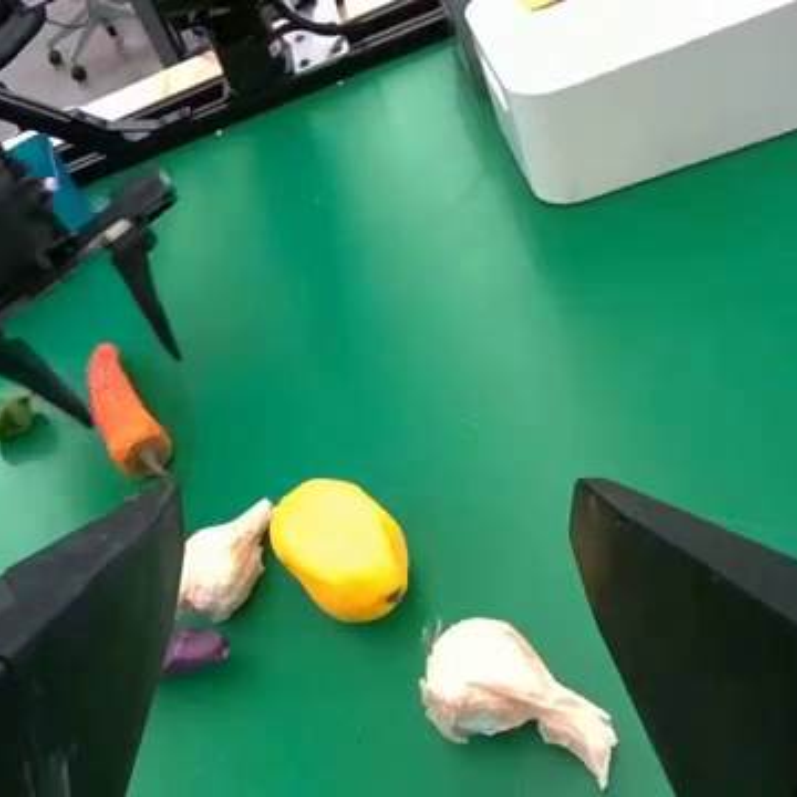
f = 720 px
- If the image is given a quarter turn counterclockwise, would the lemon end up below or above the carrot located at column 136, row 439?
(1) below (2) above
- (2)
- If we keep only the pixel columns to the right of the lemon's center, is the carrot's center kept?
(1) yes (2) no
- (2)
